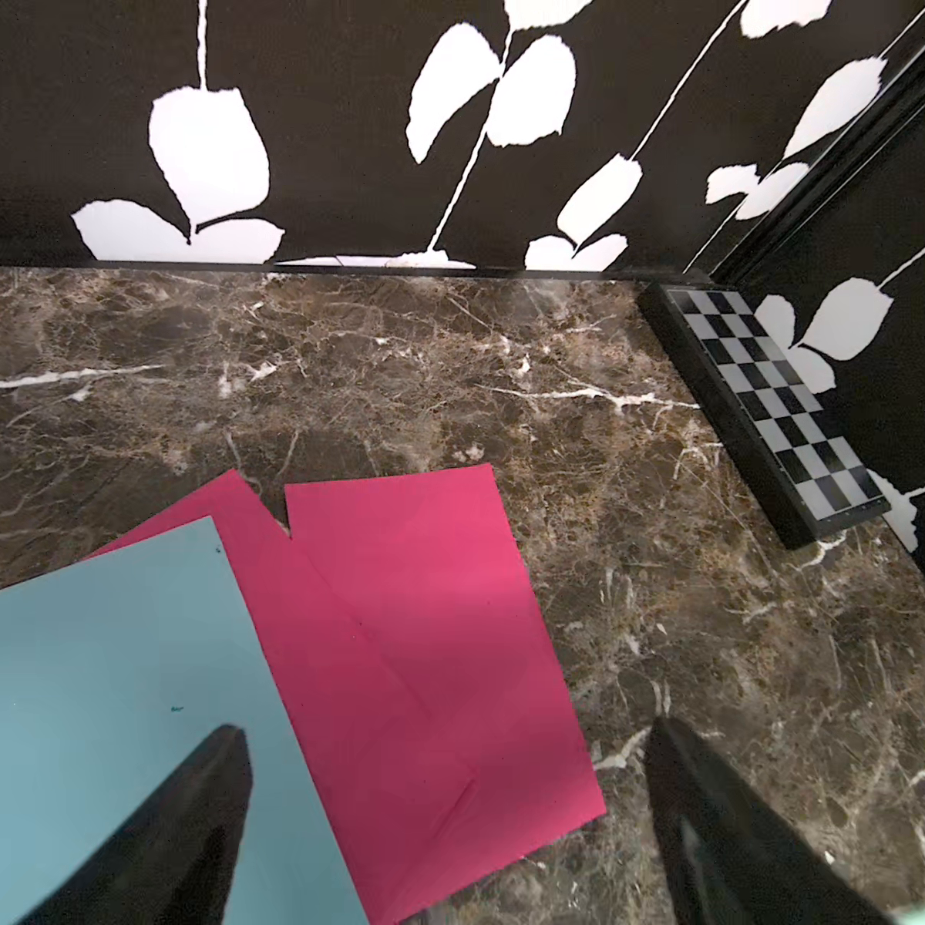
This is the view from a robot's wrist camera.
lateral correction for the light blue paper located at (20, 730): left
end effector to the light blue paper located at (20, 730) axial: 8.4 cm
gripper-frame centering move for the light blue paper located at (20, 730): left by 17.9 cm, down by 11.2 cm
